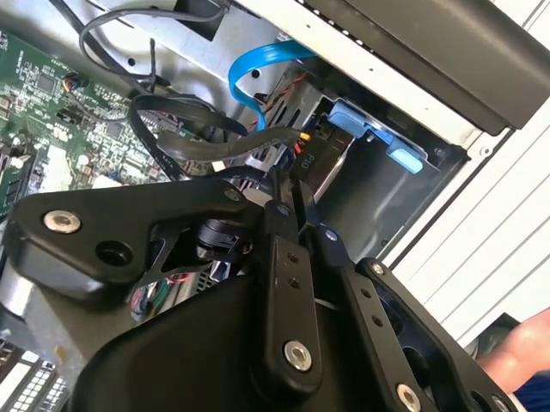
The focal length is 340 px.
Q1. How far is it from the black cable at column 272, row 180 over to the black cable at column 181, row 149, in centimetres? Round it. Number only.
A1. 4

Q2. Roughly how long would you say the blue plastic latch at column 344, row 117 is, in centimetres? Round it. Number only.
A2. 2

